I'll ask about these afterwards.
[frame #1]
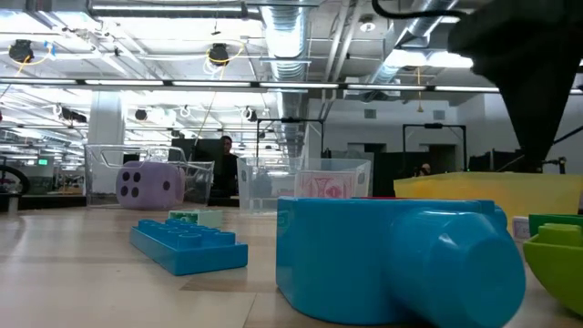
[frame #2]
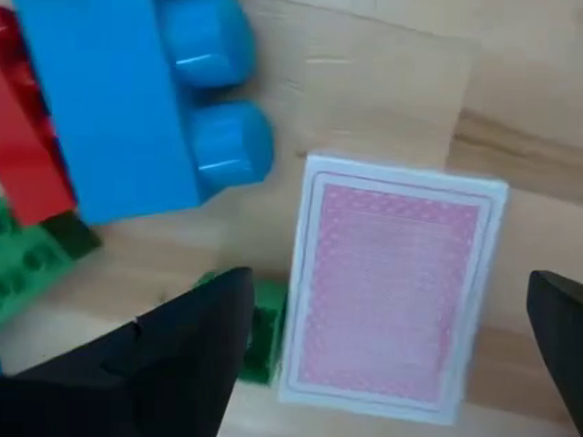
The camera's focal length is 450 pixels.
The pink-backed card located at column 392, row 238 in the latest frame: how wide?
6.7 centimeters
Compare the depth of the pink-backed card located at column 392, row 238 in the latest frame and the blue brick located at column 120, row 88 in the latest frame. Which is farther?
the pink-backed card
